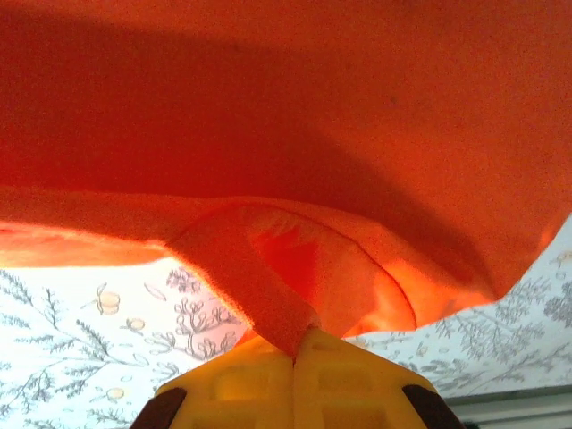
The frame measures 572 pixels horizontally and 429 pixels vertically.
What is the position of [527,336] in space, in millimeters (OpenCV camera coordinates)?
(174, 89, 251)

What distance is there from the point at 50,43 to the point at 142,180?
52 millimetres

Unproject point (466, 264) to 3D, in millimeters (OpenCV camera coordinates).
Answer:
(89, 25, 173)

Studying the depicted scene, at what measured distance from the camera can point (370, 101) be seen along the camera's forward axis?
14.0cm

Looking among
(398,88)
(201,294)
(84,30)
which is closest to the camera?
(84,30)

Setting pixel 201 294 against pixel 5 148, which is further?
pixel 201 294

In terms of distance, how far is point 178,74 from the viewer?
0.12 meters

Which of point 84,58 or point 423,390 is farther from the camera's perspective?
point 84,58

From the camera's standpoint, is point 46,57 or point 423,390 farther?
point 46,57

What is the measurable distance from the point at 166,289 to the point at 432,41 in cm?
15.9

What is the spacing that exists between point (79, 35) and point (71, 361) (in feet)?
0.52

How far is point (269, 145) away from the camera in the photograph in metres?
0.14

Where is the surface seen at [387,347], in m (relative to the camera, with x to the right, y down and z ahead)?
(0.064, 0.086, 0.225)

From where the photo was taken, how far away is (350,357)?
0.240 feet

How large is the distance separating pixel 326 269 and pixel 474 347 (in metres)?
0.17

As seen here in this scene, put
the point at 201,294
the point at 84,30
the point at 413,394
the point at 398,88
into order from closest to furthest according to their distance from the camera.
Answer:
the point at 413,394 < the point at 84,30 < the point at 398,88 < the point at 201,294

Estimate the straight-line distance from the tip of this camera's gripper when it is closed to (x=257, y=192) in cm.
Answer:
6.9

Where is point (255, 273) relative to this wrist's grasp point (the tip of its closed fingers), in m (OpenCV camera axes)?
(-0.010, -0.019, 0.004)

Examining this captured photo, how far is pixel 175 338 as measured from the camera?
0.19 m

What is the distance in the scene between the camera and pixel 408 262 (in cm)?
16.0

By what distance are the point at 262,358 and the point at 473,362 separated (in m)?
0.24

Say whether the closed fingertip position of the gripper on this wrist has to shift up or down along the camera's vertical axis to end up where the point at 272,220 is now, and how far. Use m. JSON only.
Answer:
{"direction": "up", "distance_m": 0.033}

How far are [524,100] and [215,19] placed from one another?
133mm

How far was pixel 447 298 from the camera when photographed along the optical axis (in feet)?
0.56

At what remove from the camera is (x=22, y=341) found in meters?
0.17

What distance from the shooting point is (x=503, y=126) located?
0.15 metres

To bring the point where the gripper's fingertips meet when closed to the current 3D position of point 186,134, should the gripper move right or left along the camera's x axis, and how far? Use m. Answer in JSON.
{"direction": "left", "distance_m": 0.040}
